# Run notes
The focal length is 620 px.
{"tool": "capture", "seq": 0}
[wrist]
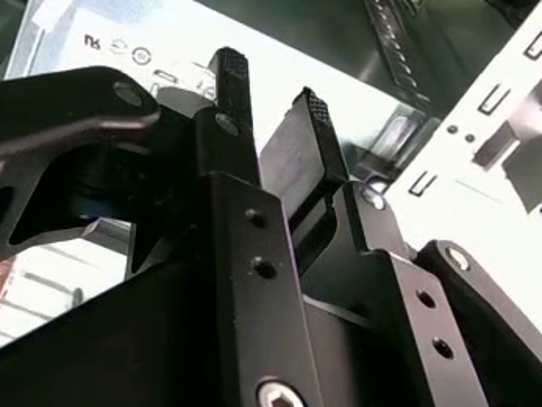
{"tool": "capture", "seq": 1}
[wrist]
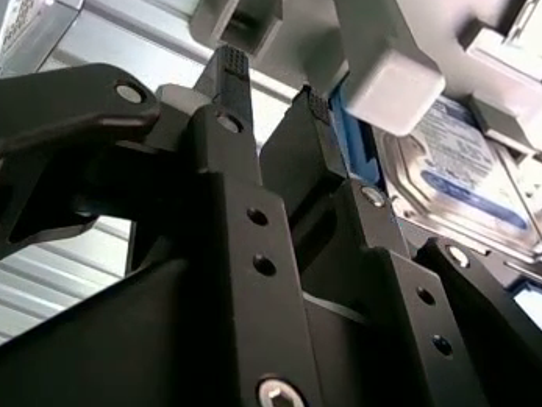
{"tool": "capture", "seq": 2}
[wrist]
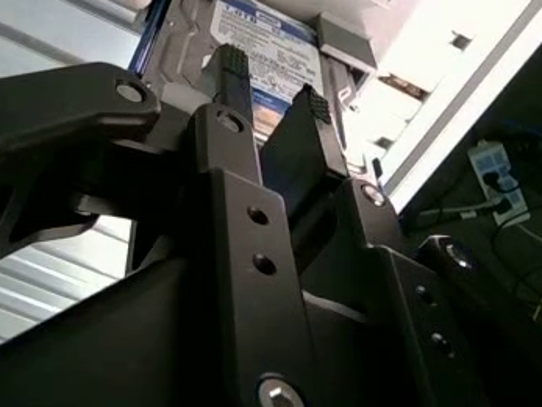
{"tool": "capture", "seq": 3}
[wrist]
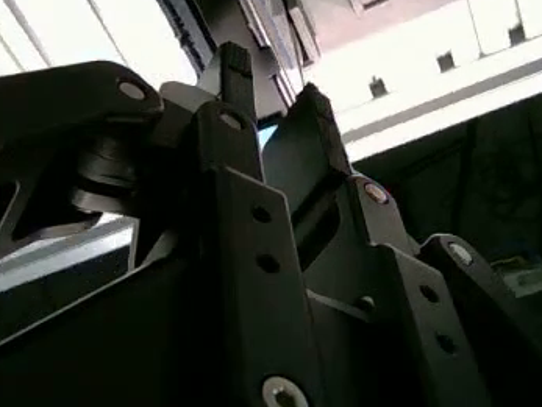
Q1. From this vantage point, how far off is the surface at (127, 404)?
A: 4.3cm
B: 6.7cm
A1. B

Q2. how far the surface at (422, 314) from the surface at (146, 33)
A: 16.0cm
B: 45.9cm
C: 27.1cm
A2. C

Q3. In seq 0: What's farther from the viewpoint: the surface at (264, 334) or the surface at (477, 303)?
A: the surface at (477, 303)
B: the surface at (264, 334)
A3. A

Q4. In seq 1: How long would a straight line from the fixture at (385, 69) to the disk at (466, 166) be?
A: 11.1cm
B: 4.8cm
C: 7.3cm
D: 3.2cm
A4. A

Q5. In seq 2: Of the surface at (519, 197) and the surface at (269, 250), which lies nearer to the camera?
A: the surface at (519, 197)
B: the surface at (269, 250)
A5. B

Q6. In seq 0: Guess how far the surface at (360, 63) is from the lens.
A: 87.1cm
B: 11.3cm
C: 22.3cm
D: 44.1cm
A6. C

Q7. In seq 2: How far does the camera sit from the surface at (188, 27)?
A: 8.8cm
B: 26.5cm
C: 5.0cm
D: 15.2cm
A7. B

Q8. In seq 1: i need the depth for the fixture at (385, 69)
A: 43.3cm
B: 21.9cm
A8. B

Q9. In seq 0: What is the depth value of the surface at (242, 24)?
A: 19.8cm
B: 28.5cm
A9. A

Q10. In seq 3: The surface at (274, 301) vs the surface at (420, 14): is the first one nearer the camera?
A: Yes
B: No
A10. A

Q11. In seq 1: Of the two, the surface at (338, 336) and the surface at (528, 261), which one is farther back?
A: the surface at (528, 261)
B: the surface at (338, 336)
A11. A

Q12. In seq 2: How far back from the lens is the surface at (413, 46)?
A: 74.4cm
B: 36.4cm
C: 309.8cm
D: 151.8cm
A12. B

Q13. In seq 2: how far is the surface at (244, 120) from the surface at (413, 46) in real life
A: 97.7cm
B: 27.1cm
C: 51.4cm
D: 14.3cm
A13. B

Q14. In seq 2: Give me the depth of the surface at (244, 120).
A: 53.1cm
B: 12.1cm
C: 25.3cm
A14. B

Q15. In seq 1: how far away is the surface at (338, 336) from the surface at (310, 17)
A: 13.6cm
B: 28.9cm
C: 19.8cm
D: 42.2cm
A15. B

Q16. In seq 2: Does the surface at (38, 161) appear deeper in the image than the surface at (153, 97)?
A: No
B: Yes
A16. A

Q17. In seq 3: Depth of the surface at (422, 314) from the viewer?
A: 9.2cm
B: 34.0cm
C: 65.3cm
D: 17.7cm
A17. A

